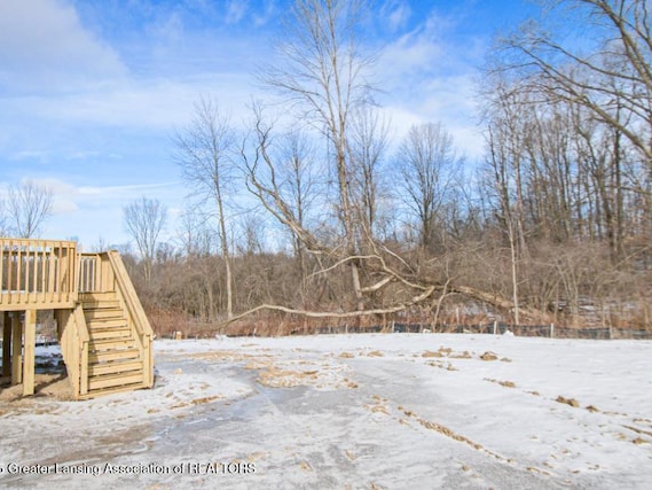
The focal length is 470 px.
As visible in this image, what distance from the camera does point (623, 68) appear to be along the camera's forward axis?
56.1 feet

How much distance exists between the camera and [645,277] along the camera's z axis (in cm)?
1762

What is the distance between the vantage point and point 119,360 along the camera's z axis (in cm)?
843

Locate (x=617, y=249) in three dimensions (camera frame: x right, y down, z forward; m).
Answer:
(15.36, 0.25, 24.23)

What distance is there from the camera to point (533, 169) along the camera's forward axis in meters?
29.8

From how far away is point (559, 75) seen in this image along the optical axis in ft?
55.2

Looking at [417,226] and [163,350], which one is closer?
[163,350]

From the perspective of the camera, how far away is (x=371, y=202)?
25.5 metres

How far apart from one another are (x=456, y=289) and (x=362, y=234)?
14.6 ft

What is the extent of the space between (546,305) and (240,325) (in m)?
12.1

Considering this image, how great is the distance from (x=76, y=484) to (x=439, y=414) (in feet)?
13.2

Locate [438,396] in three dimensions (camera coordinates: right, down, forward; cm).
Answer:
(168, 226, 694)

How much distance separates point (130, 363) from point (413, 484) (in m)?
5.79

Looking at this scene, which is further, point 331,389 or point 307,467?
point 331,389

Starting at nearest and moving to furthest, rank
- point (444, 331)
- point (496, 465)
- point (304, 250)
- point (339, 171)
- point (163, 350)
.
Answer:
point (496, 465) → point (163, 350) → point (444, 331) → point (339, 171) → point (304, 250)

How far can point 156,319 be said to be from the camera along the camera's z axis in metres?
19.9

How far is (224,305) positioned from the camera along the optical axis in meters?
28.3

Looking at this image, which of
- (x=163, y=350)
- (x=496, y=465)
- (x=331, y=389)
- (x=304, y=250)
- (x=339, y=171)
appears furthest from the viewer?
(x=304, y=250)

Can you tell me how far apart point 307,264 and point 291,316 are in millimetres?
8440

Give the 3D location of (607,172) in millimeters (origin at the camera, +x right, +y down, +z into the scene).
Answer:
(16768, -4289, 27339)

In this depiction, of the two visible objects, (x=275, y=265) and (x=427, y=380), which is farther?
(x=275, y=265)

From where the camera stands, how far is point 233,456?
15.0 feet

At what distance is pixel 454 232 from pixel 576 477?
94.8 ft
